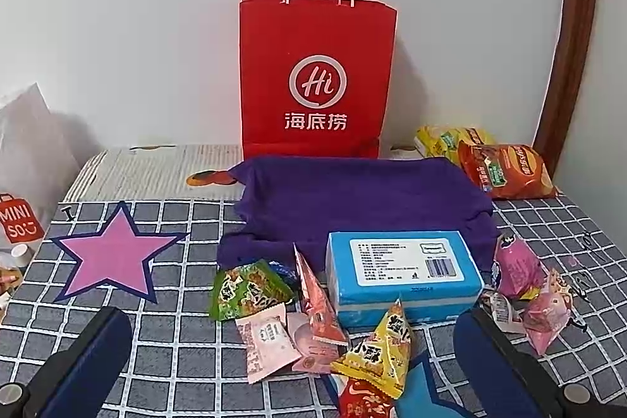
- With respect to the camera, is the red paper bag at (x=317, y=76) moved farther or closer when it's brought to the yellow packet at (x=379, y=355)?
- Closer.
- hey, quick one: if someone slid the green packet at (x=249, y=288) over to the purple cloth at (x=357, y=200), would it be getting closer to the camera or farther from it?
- Farther.
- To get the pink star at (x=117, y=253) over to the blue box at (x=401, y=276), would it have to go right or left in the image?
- Right.
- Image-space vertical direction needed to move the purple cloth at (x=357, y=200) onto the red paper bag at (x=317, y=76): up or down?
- Up.
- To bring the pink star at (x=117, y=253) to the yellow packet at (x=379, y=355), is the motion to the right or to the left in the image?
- Right.
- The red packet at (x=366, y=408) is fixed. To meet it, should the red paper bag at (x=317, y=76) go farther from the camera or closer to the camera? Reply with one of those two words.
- Closer.
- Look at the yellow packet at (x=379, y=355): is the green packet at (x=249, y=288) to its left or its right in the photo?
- Left.
